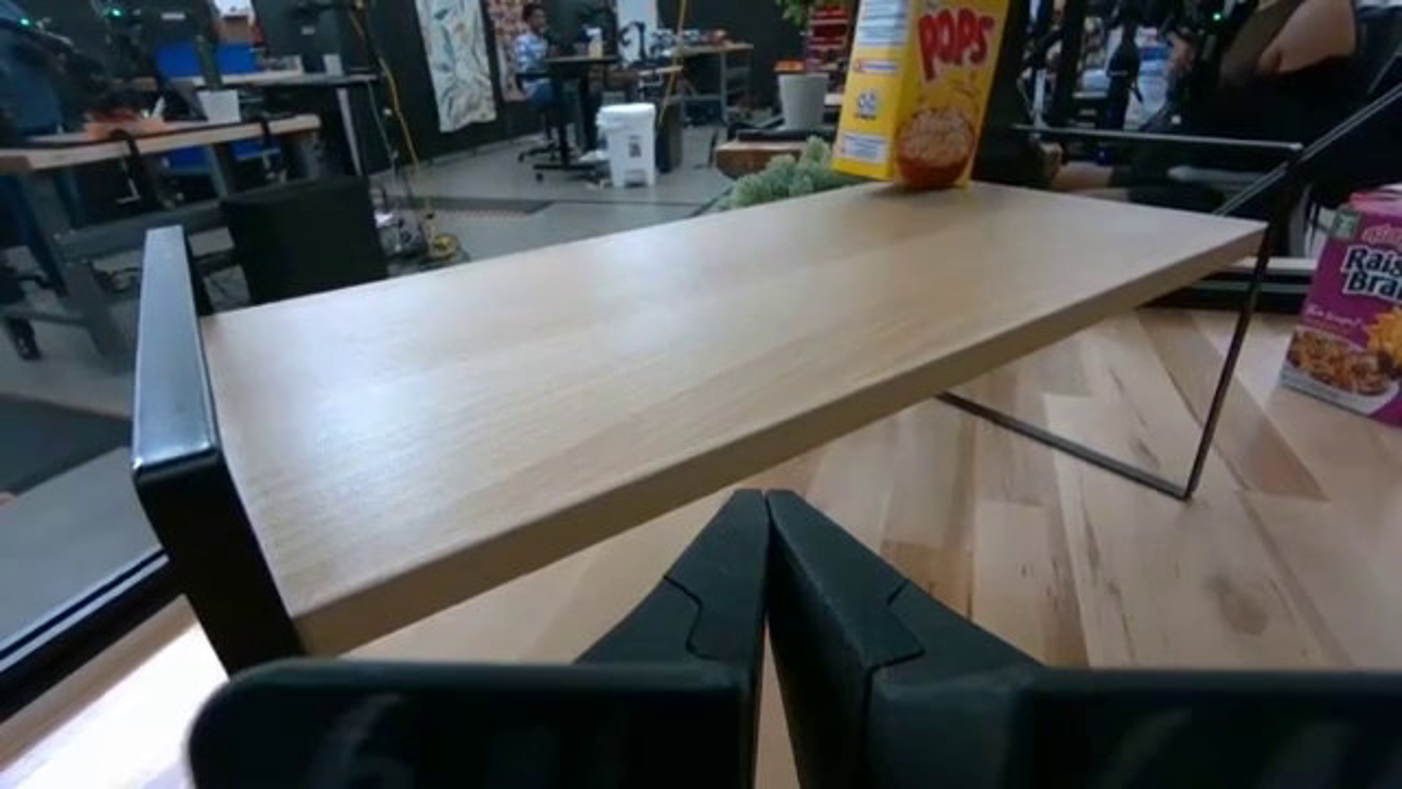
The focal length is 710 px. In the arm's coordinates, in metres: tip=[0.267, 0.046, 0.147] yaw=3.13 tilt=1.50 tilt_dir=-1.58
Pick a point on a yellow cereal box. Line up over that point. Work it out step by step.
Yellow cereal box: pixel (927, 40)
Spot straight below the gripper: (772, 623)
Offset right in the image ≈ 0.100 m
Offset up in the image ≈ 0.290 m
Image right, in the arm's axes = (cos(yaw), sin(yaw)) = (cos(3.13), sin(3.13)) = (-1.000, 0.012)
Image up, in the arm's axes = (-sin(yaw), cos(yaw)) = (-0.012, -1.000)
Move = offset right × image right + offset up × image up = 0.100 × (-1.000, 0.012) + 0.290 × (-0.012, -1.000) = (-0.103, -0.289) m
Target = tip + move = (0.267, 0.046) + (-0.103, -0.289) = (0.164, -0.243) m
Distance to move = √((-0.103)² + (-0.289)²) = 0.307 m
Lined up already (within 0.02 m)? 0.307 ≥ 0.02, so no
